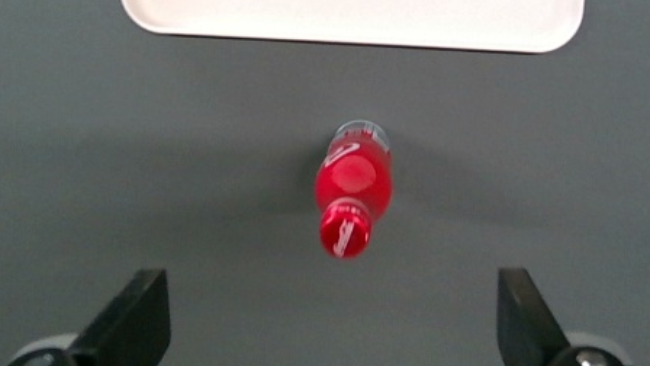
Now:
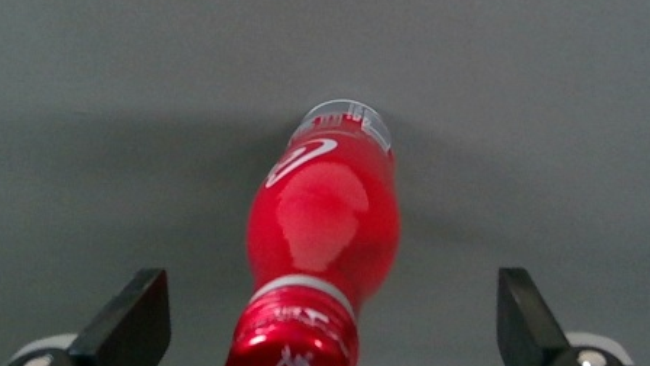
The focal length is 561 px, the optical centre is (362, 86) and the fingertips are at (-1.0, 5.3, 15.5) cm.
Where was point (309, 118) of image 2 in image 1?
[341, 131]
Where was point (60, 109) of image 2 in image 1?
[185, 130]
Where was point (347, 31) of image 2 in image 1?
[363, 79]
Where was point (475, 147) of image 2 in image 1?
[442, 150]
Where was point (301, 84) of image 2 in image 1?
[335, 112]
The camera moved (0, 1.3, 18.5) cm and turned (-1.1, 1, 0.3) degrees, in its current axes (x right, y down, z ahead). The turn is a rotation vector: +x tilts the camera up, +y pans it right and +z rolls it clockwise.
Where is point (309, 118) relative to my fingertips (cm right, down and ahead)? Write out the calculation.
Same point in image 1: (341, 131)
Lens distortion: small
With the camera's turn undone = (341, 131) rotated by (1.1, -1, -0.3) degrees = (331, 120)
Shift in x = 331 - 309 = 22 px
Pixels from centre = 331 - 362 = -31 px
Depth = (focal length * move right - pixels from centre * move ahead) / shift = (561 * 0 - (-31) * 18.5) / 22 = (0 - (-573.5)) / 22 = 573.5 / 22 = 26.1 cm
Right of the camera = (x - centre x) * depth / focal length = (309 - 362) * 26.1 / 561 = -2.5 cm
Down from the camera = (y - centre y) * depth / focal length = (118 - 86) * 26.1 / 561 = 1.5 cm
Offset = (right, down, depth) - fingertips = (-2.5, 1.5, 26.1) - (-1.0, 5.3, 15.5) = (-1.5, -3.8, 10.6) cm
Between the fingers? no
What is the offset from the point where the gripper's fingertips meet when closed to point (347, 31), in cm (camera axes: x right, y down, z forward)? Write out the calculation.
Same point in image 1: (363, 79)
Lens distortion: small
With the camera's turn undone = (363, 79) rotated by (1.1, -1, -0.3) degrees = (353, 68)
Shift in y = 68 - 31 = 37 px
Pixels from centre = 68 - 86 = -18 px
Depth = (focal length * move down - pixels from centre * move ahead) / shift = (561 * 1.3 - (-18) * 18.5) / 37 = (729.3 - (-333)) / 37 = 1062.3 / 37 = 28.7 cm
Right of the camera = (x - centre x) * depth / focal length = (347 - 362) * 28.7 / 561 = -0.8 cm
Down from the camera = (y - centre y) * depth / focal length = (31 - 86) * 28.7 / 561 = -2.8 cm
Offset = (right, down, depth) - fingertips = (-0.8, -2.8, 28.7) - (-1.0, 5.3, 15.5) = (0.2, -8.1, 13.2) cm
Between the fingers? no
